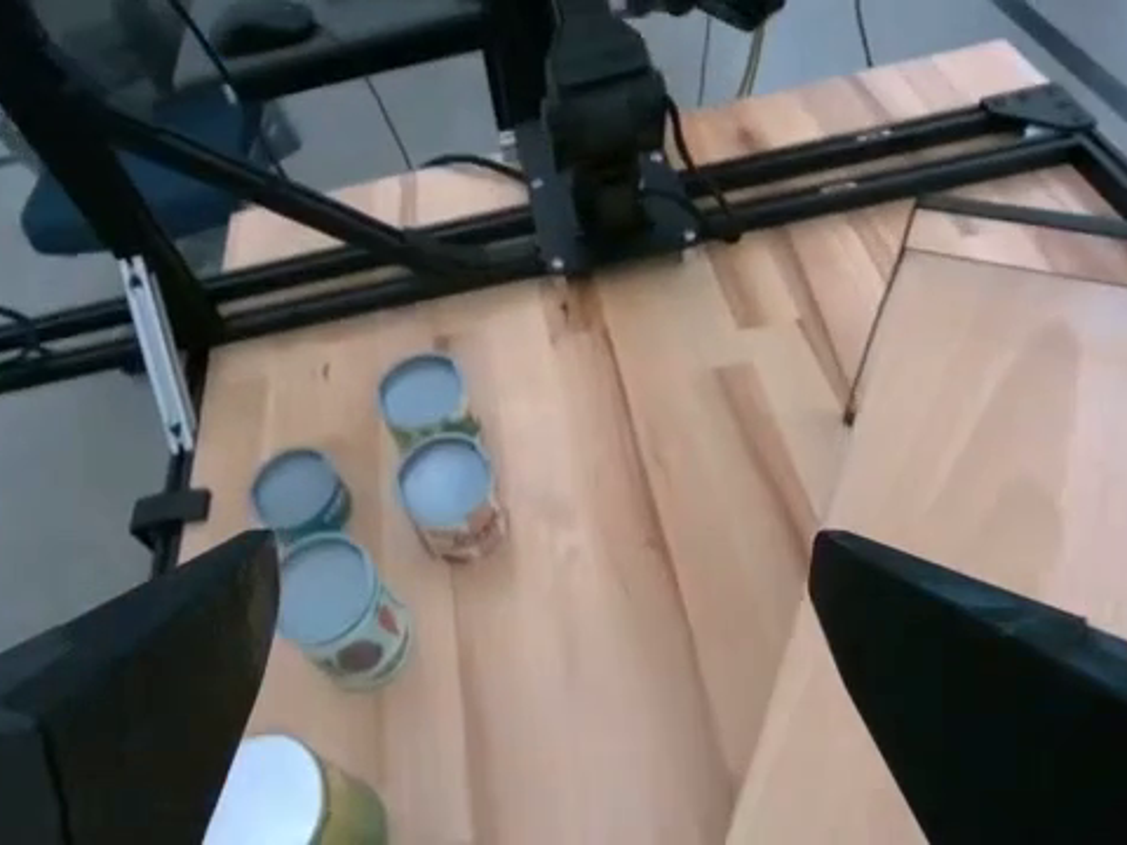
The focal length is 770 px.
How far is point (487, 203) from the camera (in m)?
0.706
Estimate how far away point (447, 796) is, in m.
0.416
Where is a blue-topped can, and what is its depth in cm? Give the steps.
Position in the image: (442, 484)
Opposite edges: (424, 439), (482, 555)
Span in pixels = √((482 - 424)² + (555 - 439)²) = 130 px
Real span ≈ 8.2 cm
Distance = focal length · real span / span in pixels = 770 · 8.2 / 130 = 48.6 cm
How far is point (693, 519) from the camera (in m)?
0.485
